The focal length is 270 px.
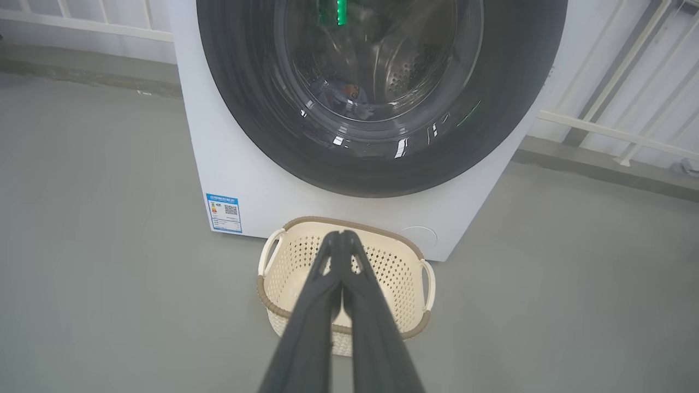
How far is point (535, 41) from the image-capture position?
1.073ft

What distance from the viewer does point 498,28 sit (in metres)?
0.335

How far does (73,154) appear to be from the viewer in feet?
2.326

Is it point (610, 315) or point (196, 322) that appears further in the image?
point (610, 315)

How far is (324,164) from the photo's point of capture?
1.478ft

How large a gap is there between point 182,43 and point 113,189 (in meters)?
0.501

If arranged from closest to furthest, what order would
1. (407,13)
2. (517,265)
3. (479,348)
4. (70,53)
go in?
(407,13)
(479,348)
(517,265)
(70,53)

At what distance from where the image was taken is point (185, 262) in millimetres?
544

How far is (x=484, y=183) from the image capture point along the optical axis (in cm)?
50.8

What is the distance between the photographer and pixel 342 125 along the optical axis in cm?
46.1

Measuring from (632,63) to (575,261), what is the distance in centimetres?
88.1

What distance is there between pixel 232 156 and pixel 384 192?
286mm

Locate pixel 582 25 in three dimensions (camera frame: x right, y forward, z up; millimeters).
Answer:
(323, 345, 228)

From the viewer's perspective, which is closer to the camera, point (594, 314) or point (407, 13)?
point (407, 13)

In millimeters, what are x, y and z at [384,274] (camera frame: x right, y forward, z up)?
(81, 582, -186)

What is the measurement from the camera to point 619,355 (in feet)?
1.758

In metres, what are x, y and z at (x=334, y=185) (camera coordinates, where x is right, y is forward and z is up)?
(-0.024, 0.471, 0.008)

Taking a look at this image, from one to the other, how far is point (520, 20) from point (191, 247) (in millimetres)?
703

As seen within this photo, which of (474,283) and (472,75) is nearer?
(472,75)

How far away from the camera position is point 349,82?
43.8cm

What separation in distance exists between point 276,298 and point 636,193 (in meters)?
1.602

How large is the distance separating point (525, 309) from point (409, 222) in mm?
345

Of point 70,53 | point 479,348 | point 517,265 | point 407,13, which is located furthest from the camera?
point 70,53
